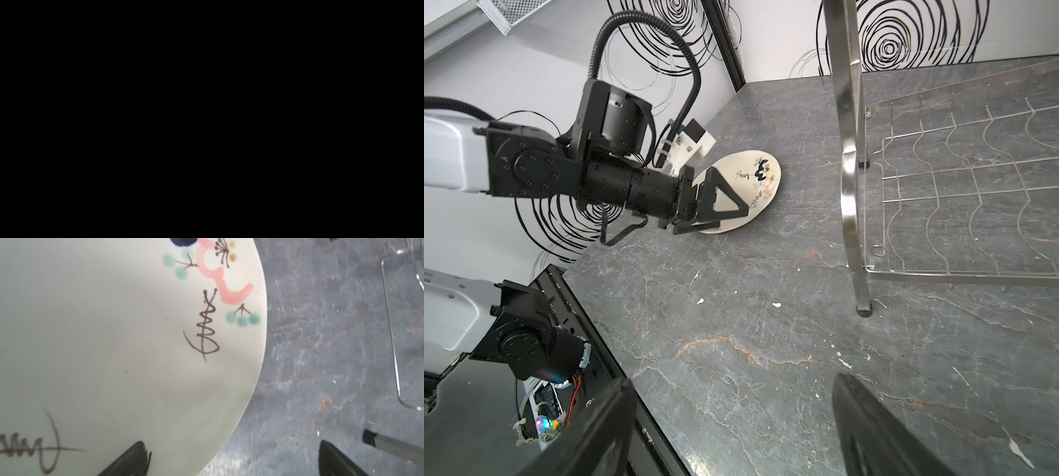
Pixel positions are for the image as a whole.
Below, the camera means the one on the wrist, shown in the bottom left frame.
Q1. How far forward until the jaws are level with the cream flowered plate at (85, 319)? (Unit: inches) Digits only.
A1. 1.1

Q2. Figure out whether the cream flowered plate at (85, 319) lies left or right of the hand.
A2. left

